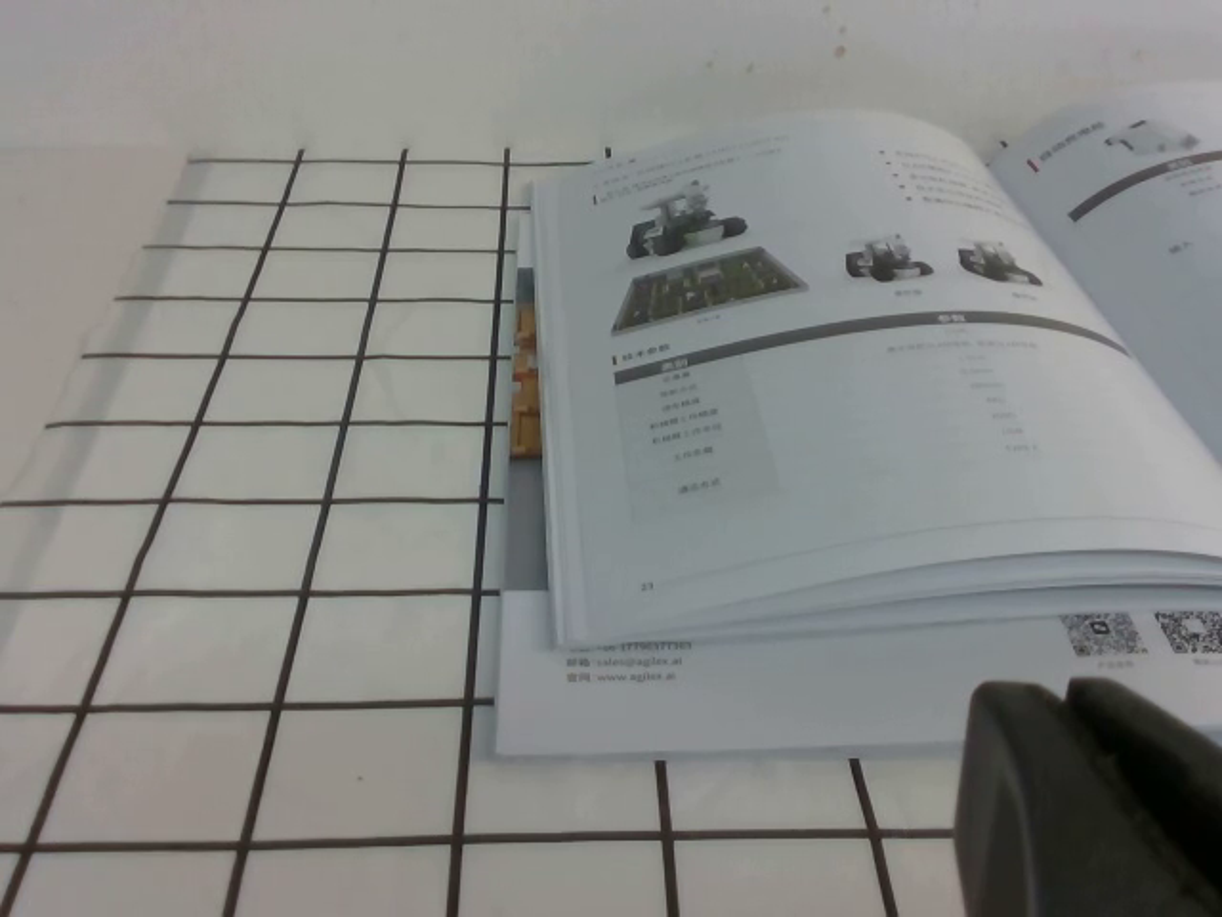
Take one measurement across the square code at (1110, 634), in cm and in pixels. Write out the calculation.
True size: about 2.0 cm
Opposite edges: (1068, 636), (1139, 633)
Apparent size = sqrt((1139 - 1068)^2 + (636 - 633)^2) = 71 px
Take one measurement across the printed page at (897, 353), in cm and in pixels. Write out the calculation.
True size: about 21.0 cm
Opposite edges: (543, 397), (1109, 328)
Apparent size = sqrt((1109 - 543)^2 + (397 - 328)^2) = 570 px
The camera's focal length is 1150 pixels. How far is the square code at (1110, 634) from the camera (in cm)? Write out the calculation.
Depth = focal length * true size / apparent size = 1150 * 2.0 / 71 = 32.4 cm
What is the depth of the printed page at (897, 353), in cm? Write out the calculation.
Depth = focal length * true size / apparent size = 1150 * 21.0 / 570 = 42.4 cm
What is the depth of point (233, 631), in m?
0.338
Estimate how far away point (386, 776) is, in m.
0.299
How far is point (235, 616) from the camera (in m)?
0.343
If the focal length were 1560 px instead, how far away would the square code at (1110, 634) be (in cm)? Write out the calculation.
Depth = focal length * true size / apparent size = 1560 * 2.0 / 71 = 43.9 cm
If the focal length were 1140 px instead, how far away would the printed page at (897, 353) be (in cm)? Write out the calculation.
Depth = focal length * true size / apparent size = 1140 * 21.0 / 570 = 42.0 cm
